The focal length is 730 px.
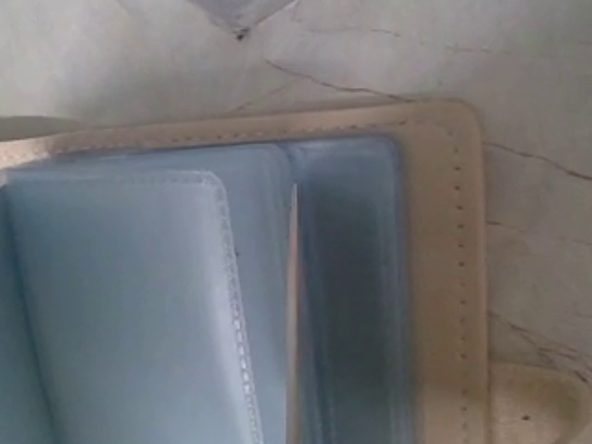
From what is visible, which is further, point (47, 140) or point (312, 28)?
point (47, 140)

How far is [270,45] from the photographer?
0.393 feet

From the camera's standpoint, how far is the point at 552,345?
0.110 meters

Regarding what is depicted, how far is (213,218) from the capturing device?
0.112 meters

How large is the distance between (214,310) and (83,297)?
1.02 inches

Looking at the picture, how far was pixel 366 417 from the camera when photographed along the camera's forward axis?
0.117 metres

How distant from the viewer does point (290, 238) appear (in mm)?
108

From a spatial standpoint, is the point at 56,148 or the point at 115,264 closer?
the point at 115,264

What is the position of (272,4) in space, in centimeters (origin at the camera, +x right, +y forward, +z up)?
(-0.4, 11.8, 3.4)

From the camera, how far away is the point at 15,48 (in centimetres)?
14.4

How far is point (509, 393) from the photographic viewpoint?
0.113m

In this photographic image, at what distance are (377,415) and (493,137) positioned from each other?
0.048m

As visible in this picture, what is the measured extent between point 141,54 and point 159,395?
6.0 cm

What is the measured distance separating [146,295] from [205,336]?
0.040 ft

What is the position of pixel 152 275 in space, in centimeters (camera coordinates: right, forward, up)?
(-2.3, 11.8, -0.9)

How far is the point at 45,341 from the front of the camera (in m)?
0.131
